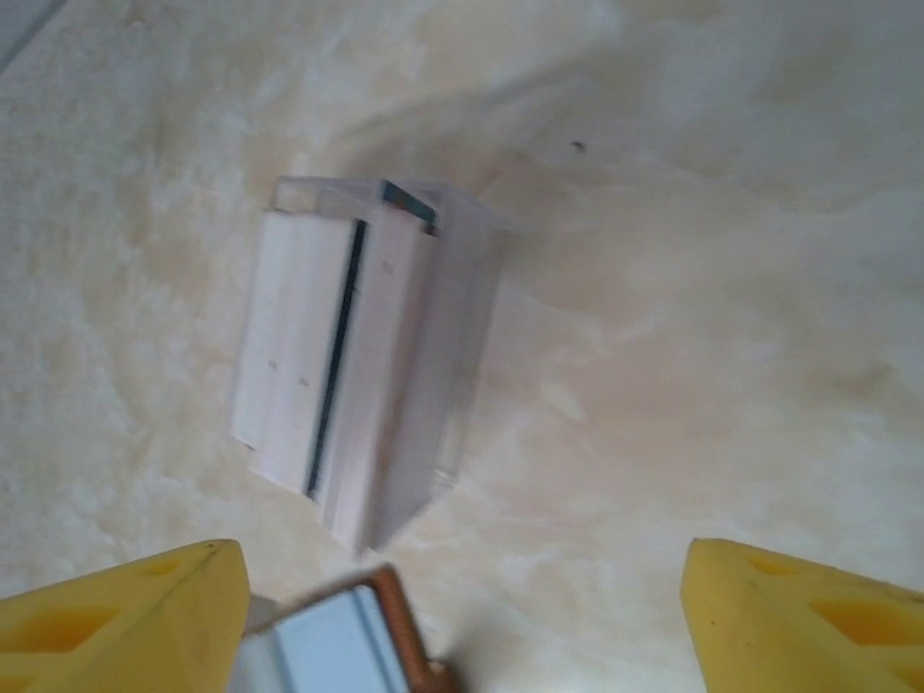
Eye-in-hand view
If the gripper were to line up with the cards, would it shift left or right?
left
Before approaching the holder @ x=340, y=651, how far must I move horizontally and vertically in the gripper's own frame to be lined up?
left by 5.2 centimetres, down by 14.6 centimetres
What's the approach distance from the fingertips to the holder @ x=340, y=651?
about 9.2 centimetres
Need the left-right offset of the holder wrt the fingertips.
left by 5.2 centimetres
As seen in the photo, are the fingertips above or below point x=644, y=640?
above
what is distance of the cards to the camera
about 14.2 centimetres
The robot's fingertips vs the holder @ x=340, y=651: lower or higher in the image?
higher
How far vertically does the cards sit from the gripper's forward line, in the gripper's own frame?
up by 0.7 centimetres
